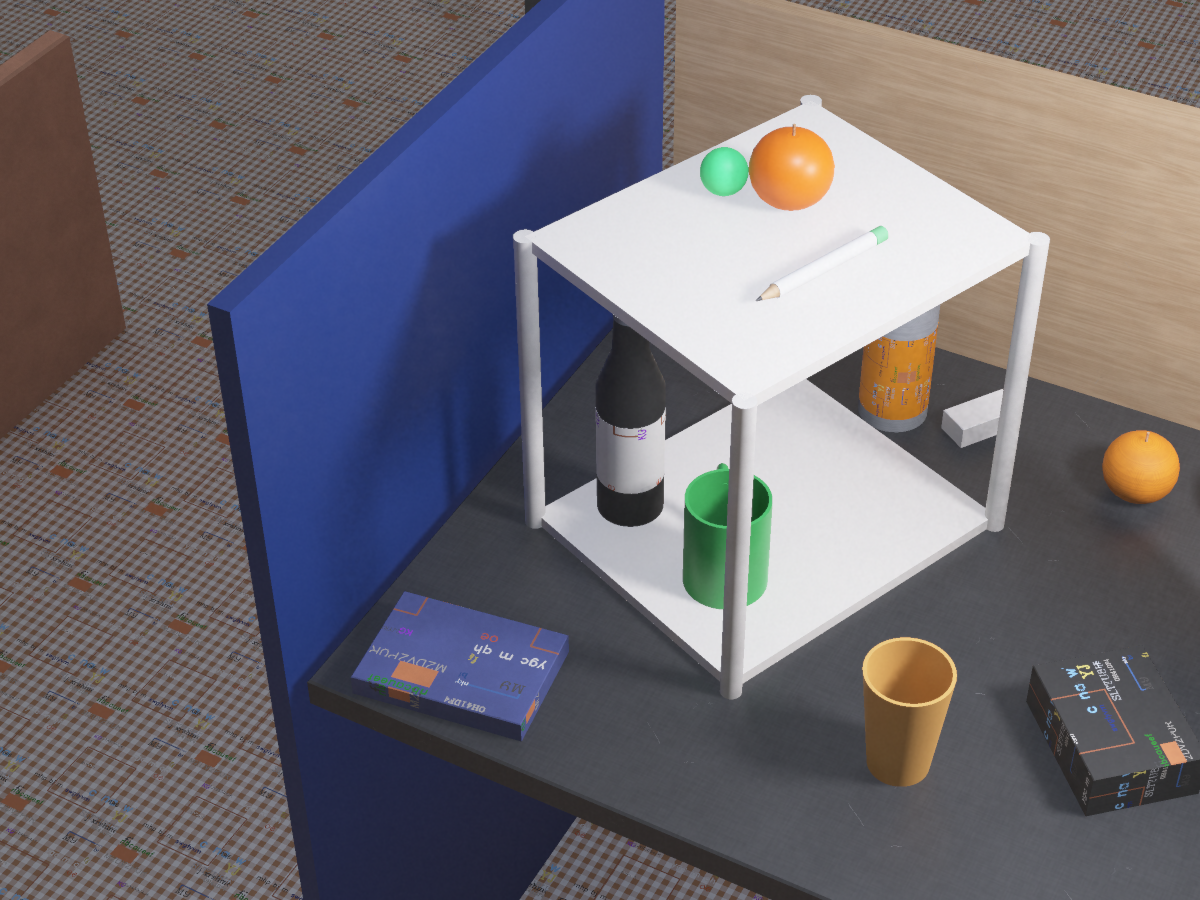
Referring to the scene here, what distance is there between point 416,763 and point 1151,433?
0.758m

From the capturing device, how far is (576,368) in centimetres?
214.1

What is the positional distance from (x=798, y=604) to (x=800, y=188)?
1.189ft

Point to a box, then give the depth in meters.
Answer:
(1115,730), 1.696 meters

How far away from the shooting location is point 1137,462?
1.915 metres

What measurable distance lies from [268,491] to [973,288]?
77.2cm

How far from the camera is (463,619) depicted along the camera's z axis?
182.4 cm

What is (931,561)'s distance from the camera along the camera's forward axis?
1.897m

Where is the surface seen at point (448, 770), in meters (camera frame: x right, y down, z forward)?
(-0.152, 0.321, 2.174)

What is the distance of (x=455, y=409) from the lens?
1924 millimetres

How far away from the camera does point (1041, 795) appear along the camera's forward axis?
1.705 metres

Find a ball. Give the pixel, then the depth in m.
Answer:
(724, 171), 1.746 m

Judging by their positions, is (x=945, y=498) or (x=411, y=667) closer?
(x=411, y=667)

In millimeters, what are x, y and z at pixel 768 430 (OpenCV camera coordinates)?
(157, -18, 2016)

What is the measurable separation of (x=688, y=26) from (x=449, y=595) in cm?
60.7

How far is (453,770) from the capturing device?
218.6 cm

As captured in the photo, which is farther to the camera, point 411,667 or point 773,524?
point 773,524

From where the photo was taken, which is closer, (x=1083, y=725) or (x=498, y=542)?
(x=1083, y=725)

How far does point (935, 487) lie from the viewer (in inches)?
77.02
